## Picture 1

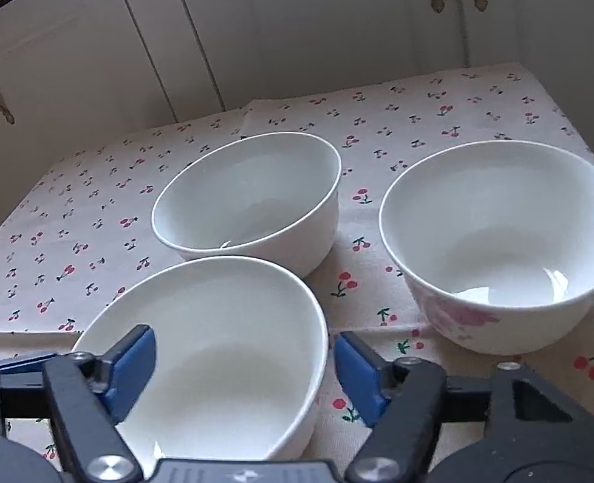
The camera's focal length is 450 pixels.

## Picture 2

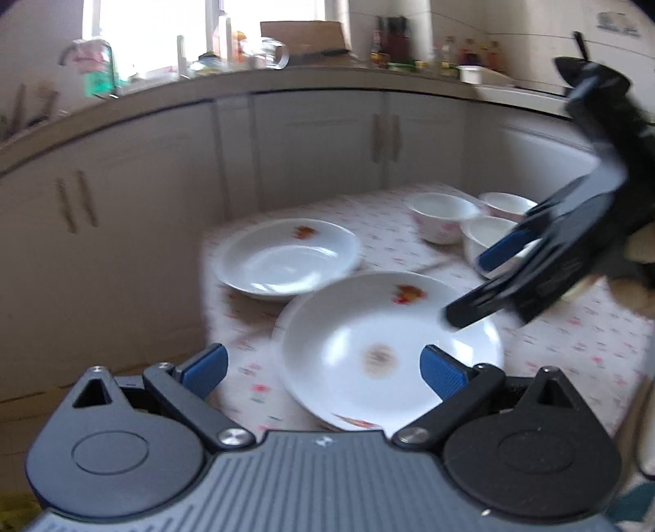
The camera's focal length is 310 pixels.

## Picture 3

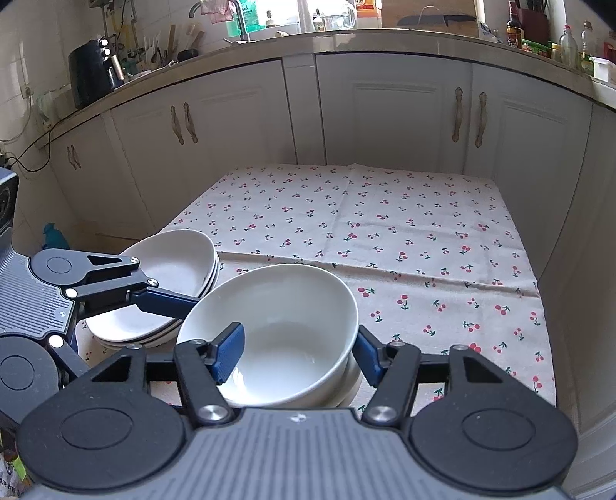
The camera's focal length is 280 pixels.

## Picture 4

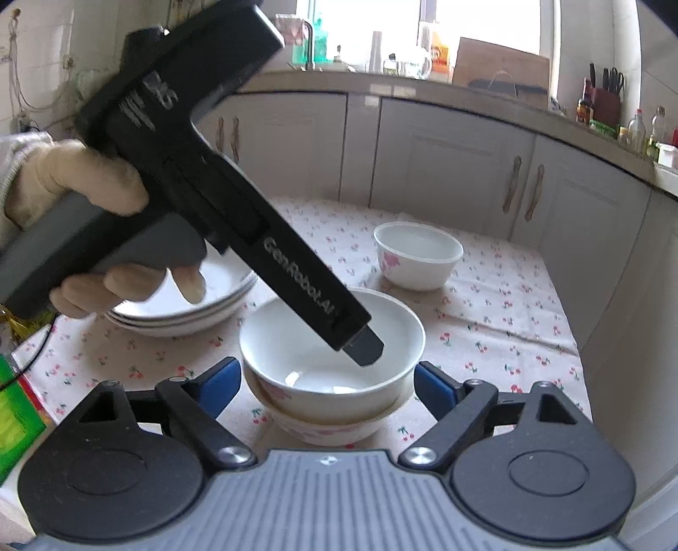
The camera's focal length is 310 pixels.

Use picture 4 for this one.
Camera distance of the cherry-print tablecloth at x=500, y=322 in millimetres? About 321mm.
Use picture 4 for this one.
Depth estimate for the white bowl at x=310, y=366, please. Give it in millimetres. About 198mm.
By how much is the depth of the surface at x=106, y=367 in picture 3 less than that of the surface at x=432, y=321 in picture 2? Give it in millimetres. 207mm.
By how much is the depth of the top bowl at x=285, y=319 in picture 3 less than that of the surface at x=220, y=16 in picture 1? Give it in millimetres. 397mm.
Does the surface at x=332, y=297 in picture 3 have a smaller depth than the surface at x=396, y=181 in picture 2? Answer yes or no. Yes.
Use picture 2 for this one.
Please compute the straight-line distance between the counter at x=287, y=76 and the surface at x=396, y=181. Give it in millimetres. About 470mm.
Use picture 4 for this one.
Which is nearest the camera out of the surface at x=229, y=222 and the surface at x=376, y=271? The surface at x=229, y=222.
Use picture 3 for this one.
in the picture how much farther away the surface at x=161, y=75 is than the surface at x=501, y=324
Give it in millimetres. About 429mm.
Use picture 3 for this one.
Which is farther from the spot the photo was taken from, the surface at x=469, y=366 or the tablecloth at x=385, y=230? The tablecloth at x=385, y=230.
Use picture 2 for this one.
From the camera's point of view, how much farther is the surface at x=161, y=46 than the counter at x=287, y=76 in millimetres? About 224mm.
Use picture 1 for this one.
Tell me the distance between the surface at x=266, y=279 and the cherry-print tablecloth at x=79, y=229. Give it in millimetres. About 268mm.
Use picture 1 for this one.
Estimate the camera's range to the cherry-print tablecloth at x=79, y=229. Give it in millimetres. About 365mm.
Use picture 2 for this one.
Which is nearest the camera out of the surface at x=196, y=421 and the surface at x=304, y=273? The surface at x=196, y=421.
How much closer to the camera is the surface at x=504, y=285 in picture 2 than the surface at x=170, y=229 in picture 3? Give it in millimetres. 318mm.
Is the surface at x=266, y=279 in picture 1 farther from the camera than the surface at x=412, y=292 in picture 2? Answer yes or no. No.
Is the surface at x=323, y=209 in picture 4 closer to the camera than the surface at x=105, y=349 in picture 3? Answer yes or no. No.
